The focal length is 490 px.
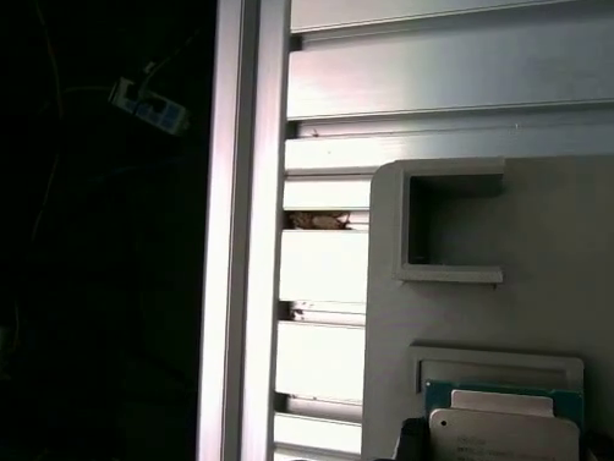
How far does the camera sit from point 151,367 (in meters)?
1.115

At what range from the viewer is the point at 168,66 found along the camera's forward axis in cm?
117.4

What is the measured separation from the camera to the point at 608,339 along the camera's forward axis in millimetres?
144

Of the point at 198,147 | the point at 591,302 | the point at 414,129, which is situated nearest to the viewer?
the point at 591,302

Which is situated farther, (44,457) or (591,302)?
(44,457)

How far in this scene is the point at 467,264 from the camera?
6.30 inches

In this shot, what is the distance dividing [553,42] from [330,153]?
82 mm

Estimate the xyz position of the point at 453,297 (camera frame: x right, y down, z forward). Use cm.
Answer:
(4.9, 2.3, 16.2)

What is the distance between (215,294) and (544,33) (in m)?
0.147

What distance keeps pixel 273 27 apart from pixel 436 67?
0.210 ft

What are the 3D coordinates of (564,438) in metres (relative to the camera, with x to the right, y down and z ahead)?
(0.079, 0.064, 0.144)

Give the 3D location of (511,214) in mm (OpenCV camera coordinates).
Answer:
(66, -5, 157)

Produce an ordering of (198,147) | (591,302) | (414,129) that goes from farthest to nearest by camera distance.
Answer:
(198,147)
(414,129)
(591,302)

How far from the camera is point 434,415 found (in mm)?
157

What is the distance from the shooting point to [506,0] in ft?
0.559

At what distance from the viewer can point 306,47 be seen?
0.624ft

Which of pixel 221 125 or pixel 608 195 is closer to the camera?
pixel 608 195

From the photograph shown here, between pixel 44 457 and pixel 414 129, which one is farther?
pixel 44 457

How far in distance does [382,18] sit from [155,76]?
1.111 m

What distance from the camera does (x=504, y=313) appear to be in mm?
155

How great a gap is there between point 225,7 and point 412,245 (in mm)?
120

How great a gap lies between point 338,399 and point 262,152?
96mm

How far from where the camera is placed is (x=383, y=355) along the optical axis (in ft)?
0.549
